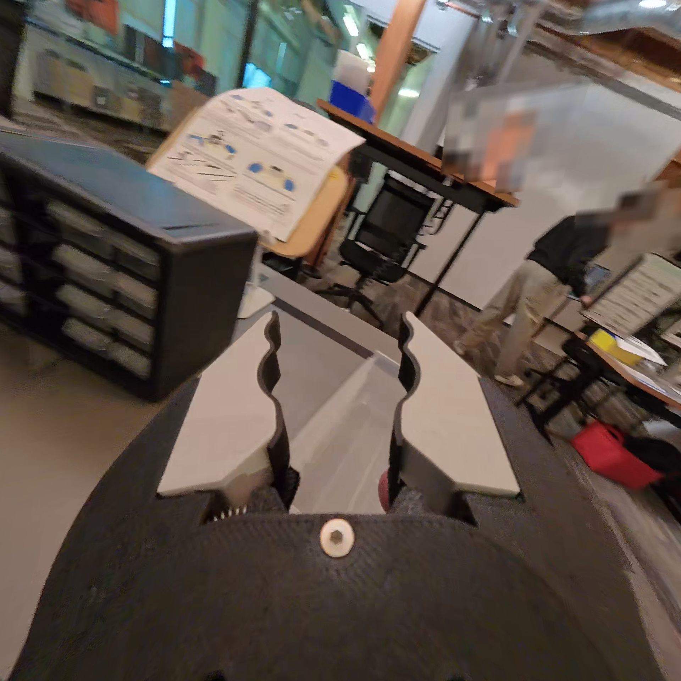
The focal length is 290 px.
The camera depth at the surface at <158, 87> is 4.52 m.
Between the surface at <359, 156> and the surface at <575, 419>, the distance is 3.10 m.
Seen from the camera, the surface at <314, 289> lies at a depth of 2.64 m.
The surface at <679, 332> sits 2.52 m from the camera.
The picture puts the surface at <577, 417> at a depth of 2.75 m.
